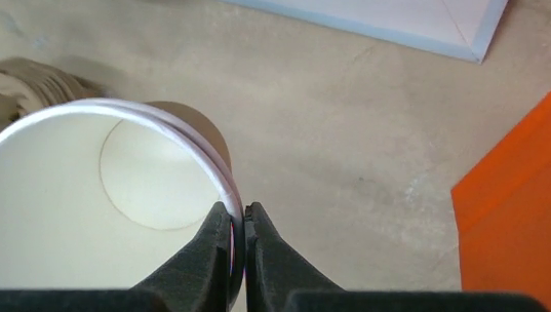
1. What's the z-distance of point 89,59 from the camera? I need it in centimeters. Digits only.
37.6
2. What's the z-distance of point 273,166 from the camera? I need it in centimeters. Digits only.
34.4
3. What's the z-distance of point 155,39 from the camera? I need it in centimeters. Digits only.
34.9
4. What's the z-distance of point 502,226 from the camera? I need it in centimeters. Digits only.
22.3
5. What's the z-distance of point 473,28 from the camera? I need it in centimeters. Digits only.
26.7
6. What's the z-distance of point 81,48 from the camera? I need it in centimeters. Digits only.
37.5
